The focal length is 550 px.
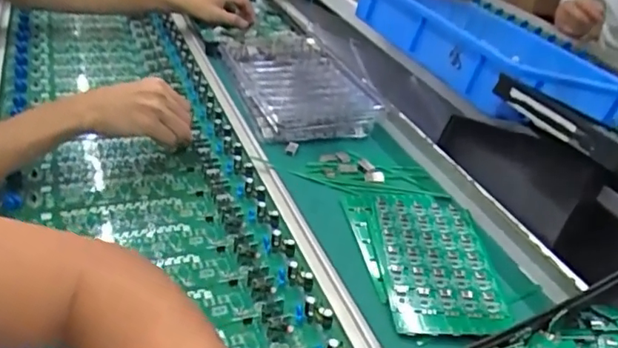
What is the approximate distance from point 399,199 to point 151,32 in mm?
617

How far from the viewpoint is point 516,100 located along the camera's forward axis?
631mm

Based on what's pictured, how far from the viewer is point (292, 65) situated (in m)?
0.835

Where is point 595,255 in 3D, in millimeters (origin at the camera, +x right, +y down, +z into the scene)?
(309, 88, 596)

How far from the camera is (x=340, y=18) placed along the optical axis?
1281 millimetres

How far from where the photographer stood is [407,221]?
1.922ft

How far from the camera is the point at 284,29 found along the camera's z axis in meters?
1.054

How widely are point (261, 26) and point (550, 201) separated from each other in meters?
0.637

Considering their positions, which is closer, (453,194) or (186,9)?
(453,194)

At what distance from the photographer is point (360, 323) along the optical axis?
18.60 inches

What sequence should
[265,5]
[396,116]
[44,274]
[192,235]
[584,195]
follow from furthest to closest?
[265,5] → [396,116] → [584,195] → [192,235] → [44,274]

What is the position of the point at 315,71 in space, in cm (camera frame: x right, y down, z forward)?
(1.0, -16.2, 87.0)

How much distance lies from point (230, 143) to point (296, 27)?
42.0 cm

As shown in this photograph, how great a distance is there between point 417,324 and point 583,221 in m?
0.255

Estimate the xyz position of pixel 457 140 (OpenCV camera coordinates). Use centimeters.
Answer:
(21.7, -4.9, 80.8)

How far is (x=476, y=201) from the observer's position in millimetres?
611

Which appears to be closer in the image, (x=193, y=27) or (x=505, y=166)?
(x=505, y=166)

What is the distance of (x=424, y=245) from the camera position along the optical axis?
21.96 inches

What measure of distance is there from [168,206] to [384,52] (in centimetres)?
62.1

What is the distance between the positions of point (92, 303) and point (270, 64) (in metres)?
0.636

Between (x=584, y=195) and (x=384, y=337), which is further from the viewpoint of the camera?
(x=584, y=195)

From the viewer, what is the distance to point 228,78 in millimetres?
865

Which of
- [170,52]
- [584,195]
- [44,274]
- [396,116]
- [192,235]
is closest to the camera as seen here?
[44,274]
